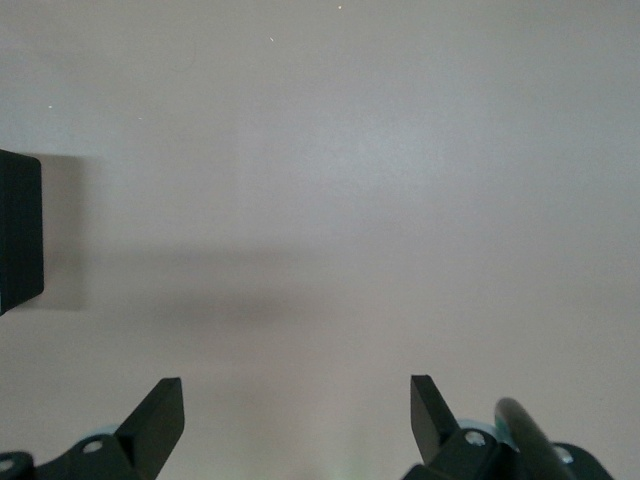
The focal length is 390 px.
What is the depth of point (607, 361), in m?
0.673
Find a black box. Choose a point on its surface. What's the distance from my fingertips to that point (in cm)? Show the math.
Where the fingertips would meet: pixel (297, 382), depth ~ 16.4 cm
Black box: pixel (21, 172), depth ~ 55.3 cm
Forward = object depth - fingertip depth = 55.3 - 16.4 = 38.9 cm
Right of the fingertips ~ -42.4 cm
Down from the fingertips ~ -15.9 cm
Total distance = sqrt(forward**2 + right**2 + down**2) = sqrt(38.9**2 + (-42.4)**2 + (-15.9)**2) = 59.7 cm
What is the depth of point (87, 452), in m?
0.101
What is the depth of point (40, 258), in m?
0.613
